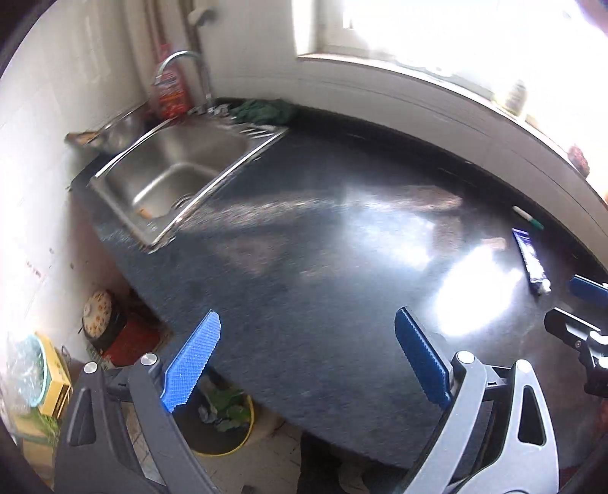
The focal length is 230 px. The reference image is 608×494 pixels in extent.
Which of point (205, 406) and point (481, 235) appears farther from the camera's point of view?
point (205, 406)

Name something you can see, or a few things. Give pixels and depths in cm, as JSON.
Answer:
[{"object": "dark countertop", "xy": [323, 247], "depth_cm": 31.2}]

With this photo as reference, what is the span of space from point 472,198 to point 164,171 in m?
0.888

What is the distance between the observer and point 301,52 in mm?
401

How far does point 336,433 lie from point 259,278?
205mm

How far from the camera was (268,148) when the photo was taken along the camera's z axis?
460 mm

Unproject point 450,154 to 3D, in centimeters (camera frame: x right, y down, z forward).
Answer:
(30.1, -19.0, 38.8)

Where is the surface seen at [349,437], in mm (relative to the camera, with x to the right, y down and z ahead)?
(45, 197, 178)

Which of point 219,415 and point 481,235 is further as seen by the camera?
point 219,415

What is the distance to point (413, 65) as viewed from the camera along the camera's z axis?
0.326m

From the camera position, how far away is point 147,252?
315mm

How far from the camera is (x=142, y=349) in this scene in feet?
2.749

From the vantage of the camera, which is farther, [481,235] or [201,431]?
[201,431]

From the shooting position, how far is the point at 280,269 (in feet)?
0.966

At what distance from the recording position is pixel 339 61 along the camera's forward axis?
14.55 inches

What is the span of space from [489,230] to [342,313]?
314 millimetres

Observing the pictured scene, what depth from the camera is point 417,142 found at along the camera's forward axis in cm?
41.3

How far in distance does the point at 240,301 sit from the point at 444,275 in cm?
27.3
